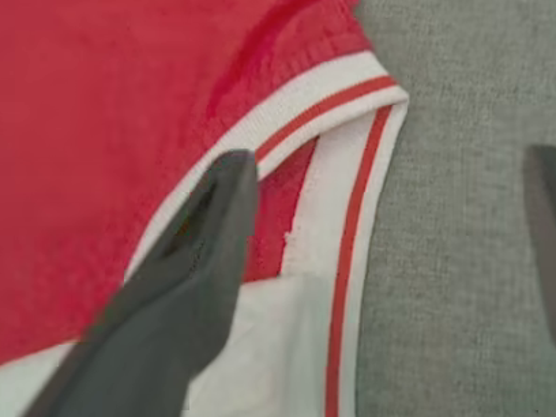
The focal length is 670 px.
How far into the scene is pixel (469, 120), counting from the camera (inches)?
Close to 7.3 inches.
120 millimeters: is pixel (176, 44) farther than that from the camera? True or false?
True
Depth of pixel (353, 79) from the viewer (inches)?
The camera is 7.3 inches from pixel (353, 79).
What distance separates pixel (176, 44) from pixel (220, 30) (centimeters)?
Around 1.4 centimeters.
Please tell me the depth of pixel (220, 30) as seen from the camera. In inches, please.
Approximately 7.8 inches.
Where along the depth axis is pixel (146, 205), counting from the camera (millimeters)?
194 millimeters, roughly.
